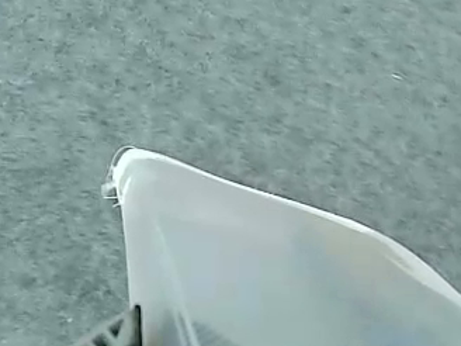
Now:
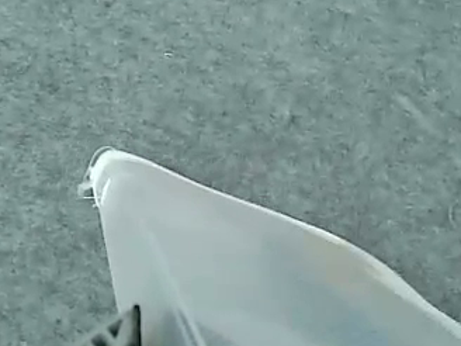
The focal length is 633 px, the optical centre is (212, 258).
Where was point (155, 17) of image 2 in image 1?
[390, 32]
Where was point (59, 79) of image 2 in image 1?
[282, 71]
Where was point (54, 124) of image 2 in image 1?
[266, 115]
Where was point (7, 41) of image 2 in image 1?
[241, 21]
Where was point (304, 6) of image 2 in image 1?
out of view
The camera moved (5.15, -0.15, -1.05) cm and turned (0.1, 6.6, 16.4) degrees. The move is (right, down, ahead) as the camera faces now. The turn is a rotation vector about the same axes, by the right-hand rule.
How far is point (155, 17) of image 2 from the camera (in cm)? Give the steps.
In image 1: (390, 32)
Lens distortion: small
With the camera's turn undone = (390, 32) rotated by (-0.1, -6.6, -16.4) degrees = (246, 8)
Disparity in x = 246 − 155 = 91 px
Pixels from centre = 246 − 212 = 34 px
Depth = (focal length × move right − pixels from centre × move ahead) / disparity = (633 × 5.15 − 34 × (-1.05)) / 91 = (3259.95 − (-35.7)) / 91 = 3295.65 / 91 = 36.2 cm
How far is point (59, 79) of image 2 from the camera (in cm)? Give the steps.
In image 1: (282, 71)
Lens distortion: small
With the camera's turn undone = (282, 71) rotated by (-0.1, -6.6, -16.4) degrees = (154, 71)
Disparity in x = 154 − 59 = 95 px
Pixels from centre = 154 − 212 = -58 px
Depth = (focal length × move right − pixels from centre × move ahead) / disparity = (633 × 5.15 − (-58) × (-1.05)) / 95 = (3259.95 − 60.9) / 95 = 3199.05 / 95 = 33.7 cm
